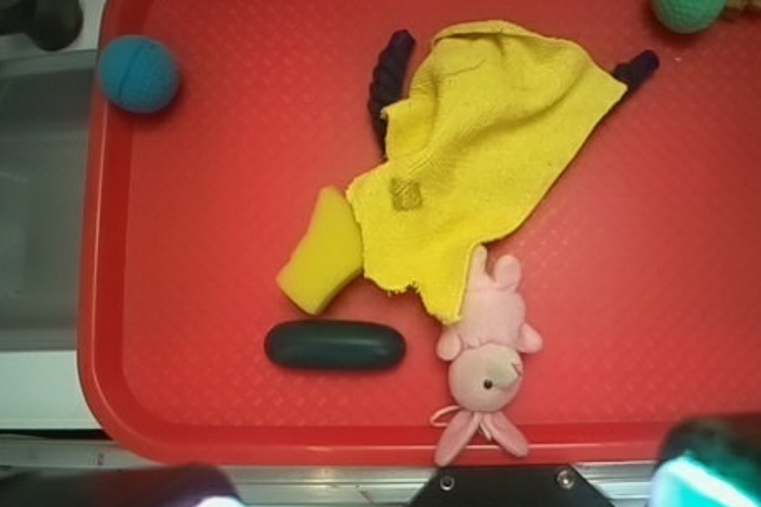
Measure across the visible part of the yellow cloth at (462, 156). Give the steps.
Physical size ~ 15.4 cm
Opposite edges: (372, 279), (550, 37)
Apparent size = sqrt((550 - 372)**2 + (279 - 37)**2) = 300 px
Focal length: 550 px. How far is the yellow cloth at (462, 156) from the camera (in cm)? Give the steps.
Distance = focal length * physical size / apparent size = 550 * 15.4 / 300 = 28.2 cm
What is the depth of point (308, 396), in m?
0.295
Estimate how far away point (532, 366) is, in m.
0.299
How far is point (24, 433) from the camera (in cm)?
30.4
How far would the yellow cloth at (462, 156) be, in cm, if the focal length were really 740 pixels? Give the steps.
Distance = focal length * physical size / apparent size = 740 * 15.4 / 300 = 38.0 cm
